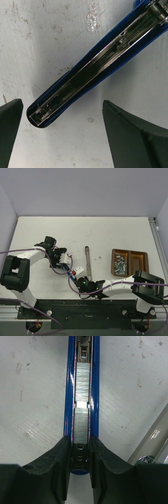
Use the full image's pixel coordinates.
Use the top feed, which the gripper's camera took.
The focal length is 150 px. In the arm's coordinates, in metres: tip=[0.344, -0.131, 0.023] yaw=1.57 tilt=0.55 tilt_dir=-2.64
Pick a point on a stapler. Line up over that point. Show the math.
Stapler: at (102, 56)
Going straight down, the gripper lands at: (62, 103)
Gap right in the picture ≈ 0.035 m
Gap up in the picture ≈ 0.051 m
Picture right, in the arm's axes = (cos(yaw), sin(yaw)) = (cos(1.57), sin(1.57)) = (0.001, 1.000)
Picture up, in the arm's axes = (-sin(yaw), cos(yaw)) = (-1.000, 0.001)
Move = gap right × picture right + gap up × picture up = 0.035 × (0.001, 1.000) + 0.051 × (-1.000, 0.001) = (-0.051, 0.035) m
New position = tip + move = (0.344, -0.131) + (-0.051, 0.035) = (0.293, -0.096) m
Distance to move = √((-0.051)² + 0.035²) = 0.062 m
Lined up to begin with (within 0.02 m)? 0.062 ≥ 0.02, so no
